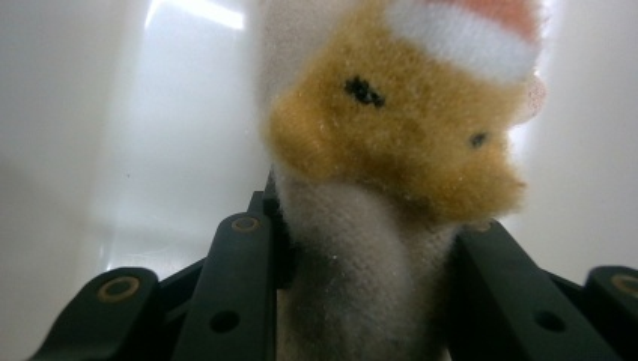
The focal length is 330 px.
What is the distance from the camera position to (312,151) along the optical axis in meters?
0.06

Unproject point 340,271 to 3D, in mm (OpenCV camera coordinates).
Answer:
(5, 19, 69)

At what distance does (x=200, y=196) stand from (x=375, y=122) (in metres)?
0.10

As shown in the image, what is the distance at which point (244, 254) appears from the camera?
67mm

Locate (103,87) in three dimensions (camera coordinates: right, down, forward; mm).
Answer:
(-81, -35, 122)

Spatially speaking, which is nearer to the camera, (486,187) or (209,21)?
(486,187)

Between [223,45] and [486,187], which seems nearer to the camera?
[486,187]

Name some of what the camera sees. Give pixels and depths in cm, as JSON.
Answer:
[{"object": "plush toy", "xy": [407, 136], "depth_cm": 6.0}]

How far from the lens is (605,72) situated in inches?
7.44

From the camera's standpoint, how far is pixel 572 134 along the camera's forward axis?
0.18m

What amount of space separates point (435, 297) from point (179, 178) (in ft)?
0.35

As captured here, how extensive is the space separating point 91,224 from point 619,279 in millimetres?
158

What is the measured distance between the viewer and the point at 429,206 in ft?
0.22

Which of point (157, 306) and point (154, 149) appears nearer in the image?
point (157, 306)

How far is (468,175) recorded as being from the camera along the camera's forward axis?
2.49 inches

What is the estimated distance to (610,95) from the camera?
0.627 feet

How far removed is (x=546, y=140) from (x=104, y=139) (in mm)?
214

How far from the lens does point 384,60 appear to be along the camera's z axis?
0.06 meters
